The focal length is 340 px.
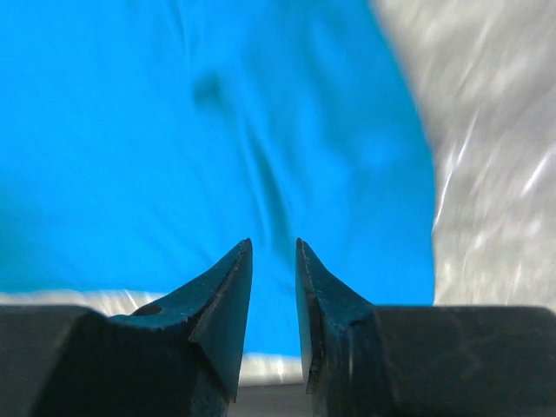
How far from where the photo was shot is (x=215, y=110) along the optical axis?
0.750 ft

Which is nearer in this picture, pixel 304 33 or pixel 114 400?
pixel 114 400

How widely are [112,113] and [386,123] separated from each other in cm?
19.2

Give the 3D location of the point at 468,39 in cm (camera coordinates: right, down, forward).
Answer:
(9.7, -8.9, 17.9)

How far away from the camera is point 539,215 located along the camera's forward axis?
0.678 feet

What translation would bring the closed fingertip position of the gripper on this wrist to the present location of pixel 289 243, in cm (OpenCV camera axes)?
(0.9, 0.9, 10.6)

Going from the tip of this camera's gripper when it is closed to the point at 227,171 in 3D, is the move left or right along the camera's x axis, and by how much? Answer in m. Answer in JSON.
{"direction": "left", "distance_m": 0.036}

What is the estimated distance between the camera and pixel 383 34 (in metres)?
0.187

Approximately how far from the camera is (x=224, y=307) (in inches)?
3.52

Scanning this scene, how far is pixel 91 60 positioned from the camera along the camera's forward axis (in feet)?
0.770

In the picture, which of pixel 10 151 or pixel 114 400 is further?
pixel 10 151

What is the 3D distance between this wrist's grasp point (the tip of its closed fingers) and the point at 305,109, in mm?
103

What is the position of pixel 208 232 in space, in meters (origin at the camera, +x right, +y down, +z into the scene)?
(-0.060, 0.020, 0.269)

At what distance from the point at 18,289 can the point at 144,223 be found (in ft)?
0.653

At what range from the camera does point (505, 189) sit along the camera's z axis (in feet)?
0.674

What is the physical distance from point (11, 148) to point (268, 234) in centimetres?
22.8

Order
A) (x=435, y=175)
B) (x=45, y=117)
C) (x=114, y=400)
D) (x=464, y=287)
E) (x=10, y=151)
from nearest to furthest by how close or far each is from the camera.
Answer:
(x=114, y=400), (x=435, y=175), (x=464, y=287), (x=45, y=117), (x=10, y=151)

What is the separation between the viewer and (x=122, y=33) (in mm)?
223

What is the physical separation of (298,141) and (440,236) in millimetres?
114

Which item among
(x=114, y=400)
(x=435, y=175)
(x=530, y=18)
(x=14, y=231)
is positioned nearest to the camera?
(x=114, y=400)

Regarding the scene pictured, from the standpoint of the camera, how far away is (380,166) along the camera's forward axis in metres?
0.216

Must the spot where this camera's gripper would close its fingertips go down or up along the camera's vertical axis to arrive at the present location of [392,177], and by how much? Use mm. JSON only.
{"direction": "up", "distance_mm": 37}

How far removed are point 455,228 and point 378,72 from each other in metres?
0.112

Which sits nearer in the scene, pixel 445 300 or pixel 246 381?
pixel 445 300

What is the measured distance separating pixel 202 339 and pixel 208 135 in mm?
190

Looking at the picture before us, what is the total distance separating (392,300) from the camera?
0.255 metres

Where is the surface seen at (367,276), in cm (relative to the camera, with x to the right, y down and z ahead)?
(6.1, 5.2, 25.1)
